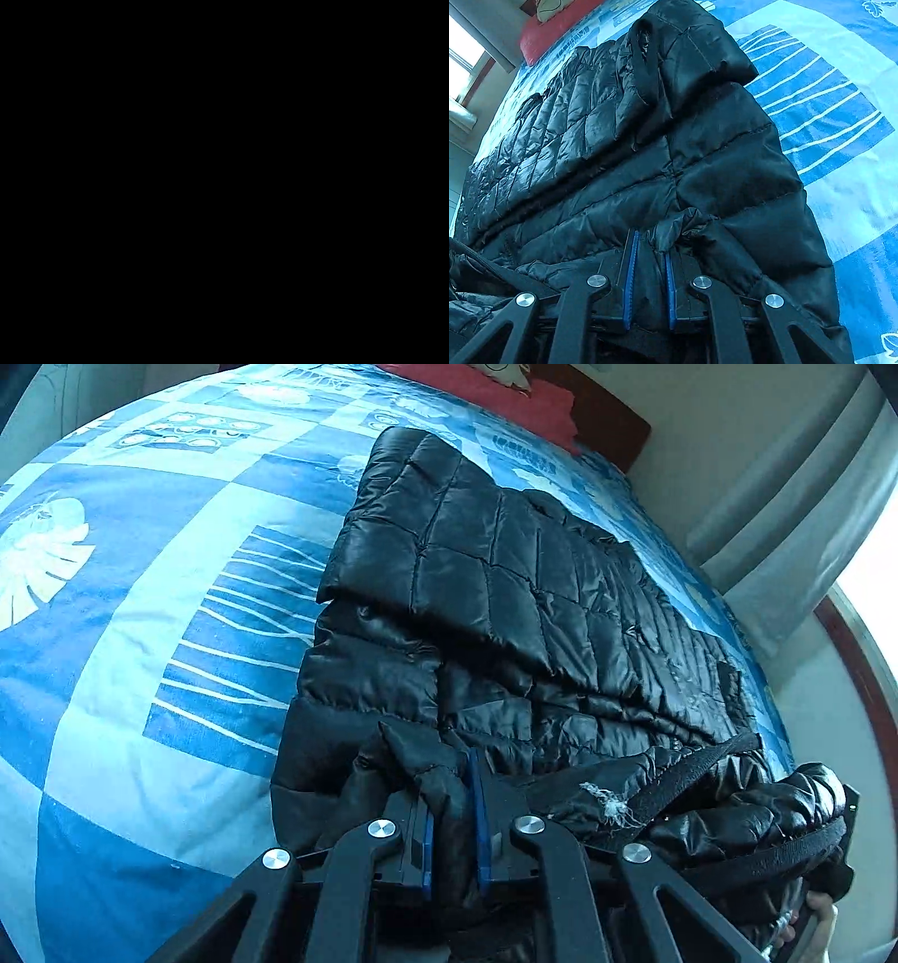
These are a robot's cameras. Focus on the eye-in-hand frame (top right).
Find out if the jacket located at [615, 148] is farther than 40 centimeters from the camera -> No.
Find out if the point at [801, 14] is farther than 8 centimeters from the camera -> Yes.
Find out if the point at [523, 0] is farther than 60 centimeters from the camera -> Yes.
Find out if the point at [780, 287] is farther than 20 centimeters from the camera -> No.
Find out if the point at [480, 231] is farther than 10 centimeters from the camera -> Yes.
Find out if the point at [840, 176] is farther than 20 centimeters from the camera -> No.
